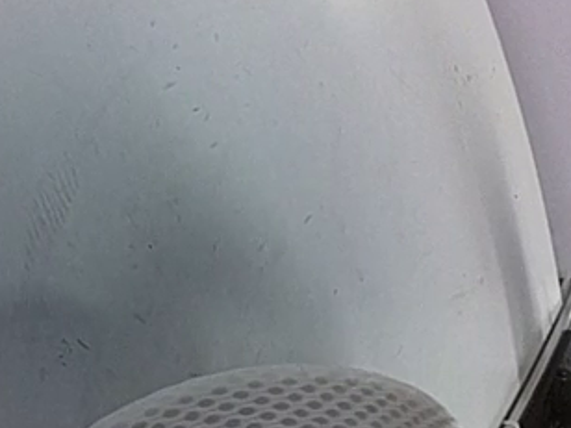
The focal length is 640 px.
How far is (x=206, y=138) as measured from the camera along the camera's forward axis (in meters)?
0.289

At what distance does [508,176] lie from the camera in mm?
603

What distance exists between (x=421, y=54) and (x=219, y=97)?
0.241 metres

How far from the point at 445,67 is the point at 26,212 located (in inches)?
15.76

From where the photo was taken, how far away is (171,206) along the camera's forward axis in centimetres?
26.6

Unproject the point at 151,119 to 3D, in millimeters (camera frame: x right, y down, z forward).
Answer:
(-57, -41, 265)

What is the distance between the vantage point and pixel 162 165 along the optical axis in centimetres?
26.6

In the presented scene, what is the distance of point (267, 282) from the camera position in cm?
30.6

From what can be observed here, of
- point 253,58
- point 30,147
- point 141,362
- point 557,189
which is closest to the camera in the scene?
point 30,147

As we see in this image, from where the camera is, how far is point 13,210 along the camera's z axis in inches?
8.26

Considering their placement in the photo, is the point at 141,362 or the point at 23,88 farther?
the point at 141,362

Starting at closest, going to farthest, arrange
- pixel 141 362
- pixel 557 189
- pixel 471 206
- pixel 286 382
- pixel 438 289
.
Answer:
pixel 286 382
pixel 141 362
pixel 438 289
pixel 471 206
pixel 557 189

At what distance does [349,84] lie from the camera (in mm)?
391

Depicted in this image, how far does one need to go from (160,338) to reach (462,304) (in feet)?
0.970

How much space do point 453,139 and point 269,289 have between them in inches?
10.41

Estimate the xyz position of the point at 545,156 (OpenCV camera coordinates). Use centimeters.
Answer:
(30.4, -7.0, 69.8)

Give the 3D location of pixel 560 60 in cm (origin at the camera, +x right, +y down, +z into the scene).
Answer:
(30.9, -17.2, 65.1)

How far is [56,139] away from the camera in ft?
0.747

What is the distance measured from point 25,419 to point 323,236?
193 millimetres

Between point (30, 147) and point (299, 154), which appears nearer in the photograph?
point (30, 147)

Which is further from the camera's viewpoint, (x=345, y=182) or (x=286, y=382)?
(x=345, y=182)

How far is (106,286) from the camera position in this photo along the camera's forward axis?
0.771ft
